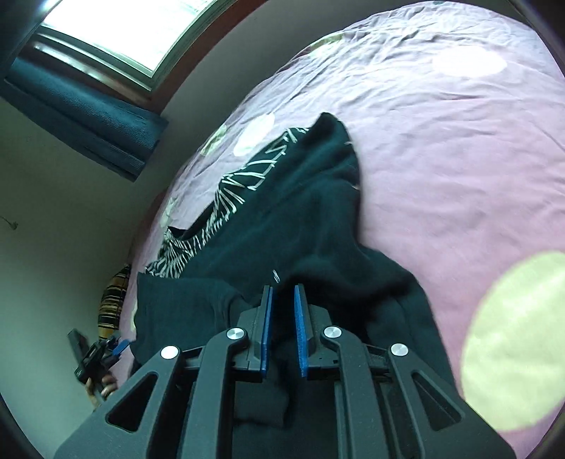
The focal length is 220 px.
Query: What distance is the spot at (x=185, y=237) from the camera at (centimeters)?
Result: 35.2cm, roughly.
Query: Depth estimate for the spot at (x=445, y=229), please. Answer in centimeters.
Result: 10.8cm, roughly.
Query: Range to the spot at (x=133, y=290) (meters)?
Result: Depth: 0.620m.
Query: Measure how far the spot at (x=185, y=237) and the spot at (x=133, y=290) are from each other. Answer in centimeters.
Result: ~49.3cm
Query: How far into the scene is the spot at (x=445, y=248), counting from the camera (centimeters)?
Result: About 10.5cm.
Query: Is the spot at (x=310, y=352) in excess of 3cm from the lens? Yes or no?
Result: yes
